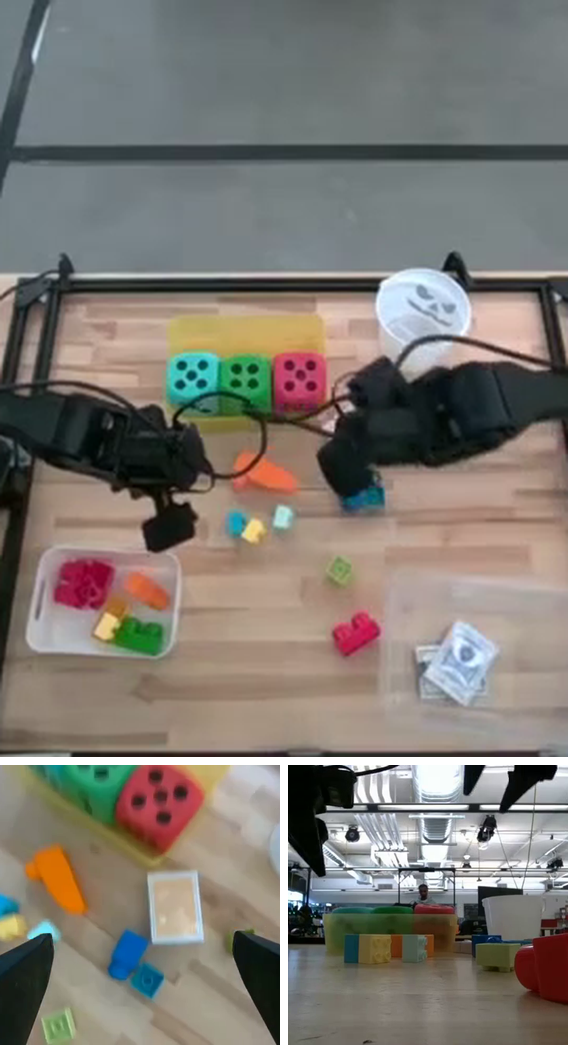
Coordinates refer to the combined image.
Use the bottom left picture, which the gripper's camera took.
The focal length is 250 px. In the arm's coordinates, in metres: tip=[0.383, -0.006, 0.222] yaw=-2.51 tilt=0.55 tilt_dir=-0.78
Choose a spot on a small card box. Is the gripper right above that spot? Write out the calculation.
Small card box: at (175, 906)
Going straight down, the gripper lands at: (150, 948)
Gap right in the picture ≈ 0.033 m
Gap up in the picture ≈ 0.053 m
Picture right, in the arm's axes = (cos(yaw), sin(yaw)) = (cos(-2.51), sin(-2.51)) = (-0.807, -0.590)
Picture up, in the arm's axes = (-sin(yaw), cos(yaw)) = (0.590, -0.807)
Move = gap right * picture right + gap up * picture up = 0.033 * (-0.807, -0.590) + 0.053 * (0.590, -0.807) = (0.005, -0.062) m
New position = tip + move = (0.383, -0.006) + (0.005, -0.062) = (0.388, -0.068) m
Distance to move = sqrt(0.005^2 + (-0.062)^2) = 0.062 m
Lined up (within 0.02 m)? 0.062 >= 0.02, so no
